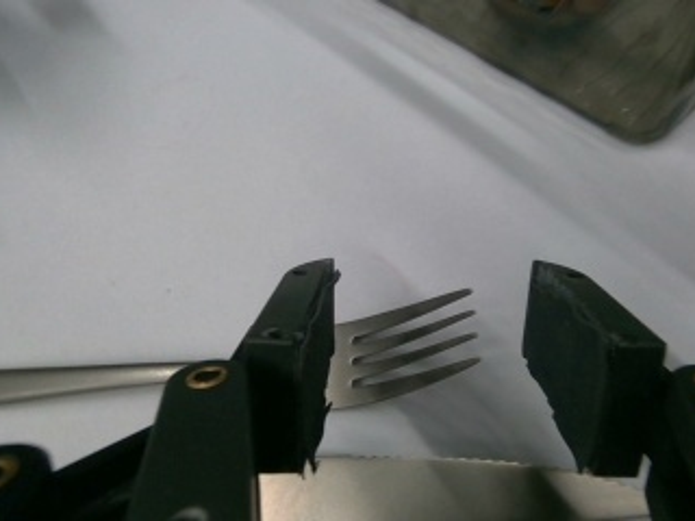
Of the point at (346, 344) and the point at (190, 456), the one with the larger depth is the point at (346, 344).
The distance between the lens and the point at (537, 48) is 14cm.
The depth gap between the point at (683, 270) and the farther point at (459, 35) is 5cm.
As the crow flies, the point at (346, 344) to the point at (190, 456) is 8cm.
